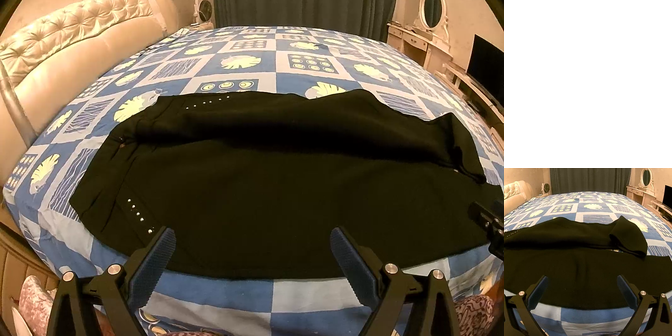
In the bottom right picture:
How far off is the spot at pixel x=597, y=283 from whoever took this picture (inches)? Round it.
Its depth is about 6 in.
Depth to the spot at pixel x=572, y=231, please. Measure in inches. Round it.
It's 10 in away.
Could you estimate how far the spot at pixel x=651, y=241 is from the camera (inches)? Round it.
11 in.
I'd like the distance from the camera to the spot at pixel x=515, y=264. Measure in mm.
The spot at pixel x=515, y=264 sits about 181 mm away.
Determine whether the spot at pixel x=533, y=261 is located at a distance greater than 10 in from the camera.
No.
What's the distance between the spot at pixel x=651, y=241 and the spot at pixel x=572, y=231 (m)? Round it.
It's about 0.32 m.
